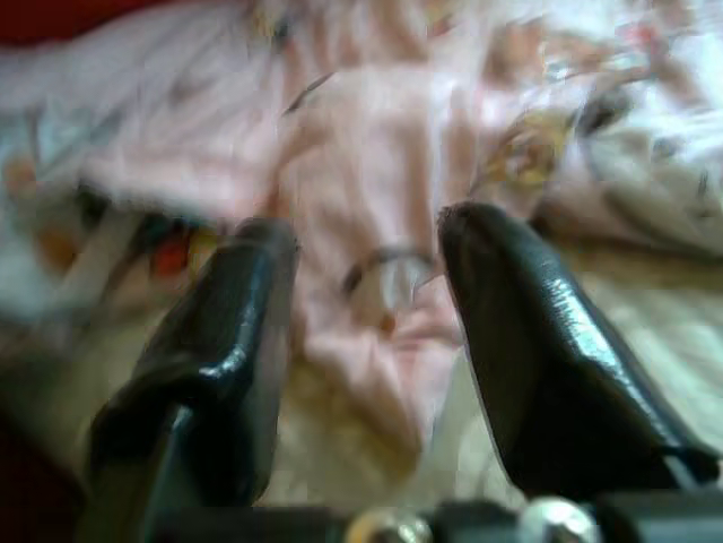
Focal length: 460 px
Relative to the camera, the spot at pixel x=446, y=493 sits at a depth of two hundred forty-nine millimetres.
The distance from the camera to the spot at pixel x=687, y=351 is three hundred four millimetres.
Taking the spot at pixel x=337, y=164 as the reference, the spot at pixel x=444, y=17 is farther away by three hundred fourteen millimetres.
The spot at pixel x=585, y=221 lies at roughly three hundred forty-seven millimetres from the camera.
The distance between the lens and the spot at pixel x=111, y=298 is three hundred twelve millimetres.
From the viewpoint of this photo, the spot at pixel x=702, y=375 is two hundred ninety-one millimetres away.
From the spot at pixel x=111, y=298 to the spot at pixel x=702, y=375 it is four hundred millimetres.
